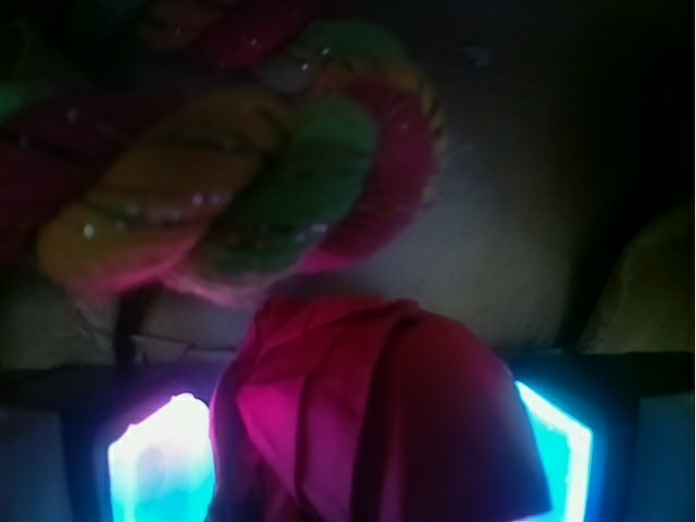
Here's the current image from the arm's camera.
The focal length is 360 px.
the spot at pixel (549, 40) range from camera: 0.086 meters
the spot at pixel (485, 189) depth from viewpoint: 0.086 meters
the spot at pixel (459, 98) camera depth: 0.084 meters
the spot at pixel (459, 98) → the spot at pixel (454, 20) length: 0.019 meters
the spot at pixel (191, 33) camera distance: 0.075 meters
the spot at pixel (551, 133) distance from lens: 0.087 meters
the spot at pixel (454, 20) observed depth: 0.082 meters
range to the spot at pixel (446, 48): 0.083 meters
